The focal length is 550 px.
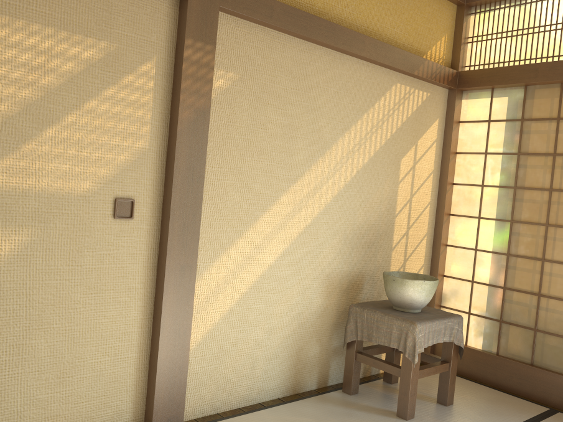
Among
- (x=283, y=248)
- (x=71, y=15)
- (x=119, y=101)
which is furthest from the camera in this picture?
(x=283, y=248)

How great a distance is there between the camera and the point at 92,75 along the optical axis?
2.51 m

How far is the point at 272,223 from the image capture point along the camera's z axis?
3319mm

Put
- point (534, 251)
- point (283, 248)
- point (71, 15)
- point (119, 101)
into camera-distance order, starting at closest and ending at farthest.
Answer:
point (71, 15) < point (119, 101) < point (283, 248) < point (534, 251)

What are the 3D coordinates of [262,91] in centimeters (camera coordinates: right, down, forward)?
(-11, -69, 318)

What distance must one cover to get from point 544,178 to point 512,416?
1.64 m

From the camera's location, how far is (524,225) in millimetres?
4047

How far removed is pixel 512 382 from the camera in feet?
13.2

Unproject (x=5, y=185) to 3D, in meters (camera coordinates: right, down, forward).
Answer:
(-1.16, -0.11, 2.31)

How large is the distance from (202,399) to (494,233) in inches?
98.6

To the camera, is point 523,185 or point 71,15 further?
point 523,185

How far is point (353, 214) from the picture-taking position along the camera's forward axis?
12.5 ft

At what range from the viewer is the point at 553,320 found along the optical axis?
3876 millimetres

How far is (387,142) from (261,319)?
1.59m

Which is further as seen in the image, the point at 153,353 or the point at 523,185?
the point at 523,185

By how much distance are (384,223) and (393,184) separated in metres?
0.30

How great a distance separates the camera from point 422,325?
330cm

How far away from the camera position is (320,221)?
3.60 m

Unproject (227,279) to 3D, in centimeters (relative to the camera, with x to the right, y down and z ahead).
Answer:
(-30, 39, 314)

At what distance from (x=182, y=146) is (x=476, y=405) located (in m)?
2.57

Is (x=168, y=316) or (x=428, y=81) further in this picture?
(x=428, y=81)

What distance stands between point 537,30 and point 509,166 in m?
1.00

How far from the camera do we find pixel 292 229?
344cm
